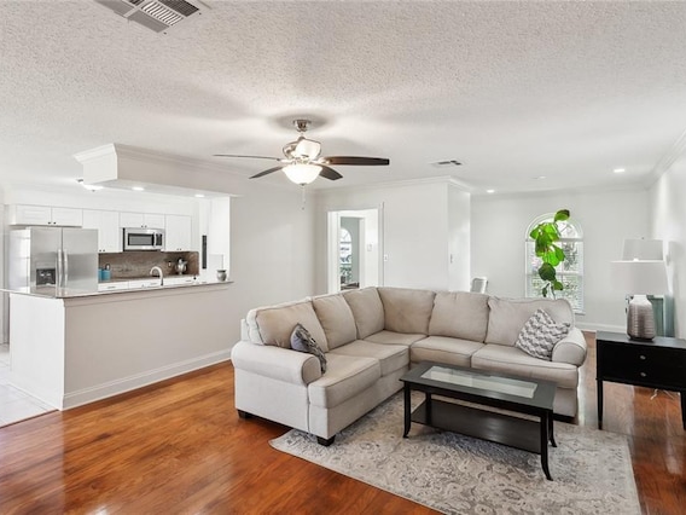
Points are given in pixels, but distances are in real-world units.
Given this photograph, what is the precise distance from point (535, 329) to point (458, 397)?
1.40 m

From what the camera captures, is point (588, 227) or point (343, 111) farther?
point (588, 227)

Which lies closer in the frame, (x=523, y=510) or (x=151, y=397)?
(x=523, y=510)

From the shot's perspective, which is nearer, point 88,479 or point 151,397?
point 88,479

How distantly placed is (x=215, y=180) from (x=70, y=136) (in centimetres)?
169

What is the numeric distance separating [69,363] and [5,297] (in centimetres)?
359

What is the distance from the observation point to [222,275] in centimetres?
519

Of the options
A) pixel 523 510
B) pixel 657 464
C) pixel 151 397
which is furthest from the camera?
pixel 151 397

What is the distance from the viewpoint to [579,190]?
6.89 m

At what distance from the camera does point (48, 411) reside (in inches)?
140

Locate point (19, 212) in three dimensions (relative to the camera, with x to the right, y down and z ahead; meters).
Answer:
(-4.85, -0.68, 5.96)

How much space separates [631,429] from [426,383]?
1735 mm

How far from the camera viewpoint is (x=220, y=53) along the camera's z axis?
202 centimetres

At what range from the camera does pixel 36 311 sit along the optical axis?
3959mm

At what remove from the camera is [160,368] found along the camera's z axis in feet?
14.5

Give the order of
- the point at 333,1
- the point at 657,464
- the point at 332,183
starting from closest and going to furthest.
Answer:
the point at 333,1, the point at 657,464, the point at 332,183

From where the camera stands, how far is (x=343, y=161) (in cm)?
313

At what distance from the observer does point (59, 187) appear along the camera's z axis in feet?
20.5

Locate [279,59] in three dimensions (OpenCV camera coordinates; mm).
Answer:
(-331, -1029, 2097)

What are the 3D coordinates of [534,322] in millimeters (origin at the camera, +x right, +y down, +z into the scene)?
(1822, 616, 3888)

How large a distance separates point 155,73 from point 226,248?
325 centimetres

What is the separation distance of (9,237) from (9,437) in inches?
164

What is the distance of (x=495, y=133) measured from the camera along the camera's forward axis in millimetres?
3510
